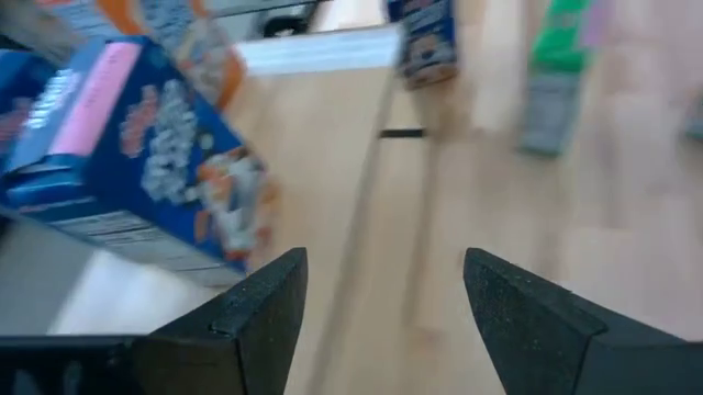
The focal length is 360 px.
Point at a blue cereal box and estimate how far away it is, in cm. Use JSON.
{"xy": [133, 170], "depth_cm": 13.2}
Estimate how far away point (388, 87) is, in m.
0.261
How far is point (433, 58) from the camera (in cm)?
41.2
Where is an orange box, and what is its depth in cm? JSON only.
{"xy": [171, 21], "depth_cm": 24.5}
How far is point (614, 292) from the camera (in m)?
0.284
